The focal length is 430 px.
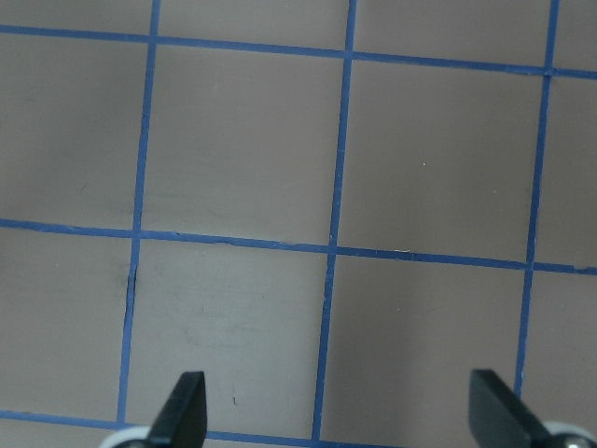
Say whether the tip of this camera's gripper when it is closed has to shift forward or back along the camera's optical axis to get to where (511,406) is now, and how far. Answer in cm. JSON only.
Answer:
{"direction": "back", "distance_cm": 4.1}

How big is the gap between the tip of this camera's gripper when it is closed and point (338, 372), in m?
0.387

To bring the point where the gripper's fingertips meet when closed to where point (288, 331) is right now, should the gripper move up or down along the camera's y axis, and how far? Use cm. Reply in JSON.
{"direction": "down", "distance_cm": 7.4}

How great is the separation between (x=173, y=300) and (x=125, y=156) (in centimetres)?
18.6

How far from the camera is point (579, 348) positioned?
52.4 cm

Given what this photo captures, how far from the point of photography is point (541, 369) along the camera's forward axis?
0.524m

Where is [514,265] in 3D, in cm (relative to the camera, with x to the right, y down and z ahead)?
(25.8, 5.1, 52.4)

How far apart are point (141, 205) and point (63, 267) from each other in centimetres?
12.2

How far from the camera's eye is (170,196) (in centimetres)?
52.9

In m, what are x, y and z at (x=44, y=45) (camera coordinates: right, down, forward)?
(-0.319, -0.220, 0.530)

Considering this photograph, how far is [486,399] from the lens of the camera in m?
0.132

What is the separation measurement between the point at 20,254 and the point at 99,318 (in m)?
0.125

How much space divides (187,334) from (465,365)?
341mm

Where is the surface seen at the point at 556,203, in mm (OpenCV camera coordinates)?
(309, -25, 524)

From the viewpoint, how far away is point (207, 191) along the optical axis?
528 millimetres

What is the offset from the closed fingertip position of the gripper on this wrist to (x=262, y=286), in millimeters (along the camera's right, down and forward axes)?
(-61, 18, 367)

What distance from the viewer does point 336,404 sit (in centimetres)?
52.6

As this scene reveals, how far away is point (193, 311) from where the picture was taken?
52.8 centimetres

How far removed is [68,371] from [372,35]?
1.823 feet

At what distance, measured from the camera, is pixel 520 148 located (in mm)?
524

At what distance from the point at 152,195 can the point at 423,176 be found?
0.332 m

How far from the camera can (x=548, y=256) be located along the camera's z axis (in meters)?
0.524
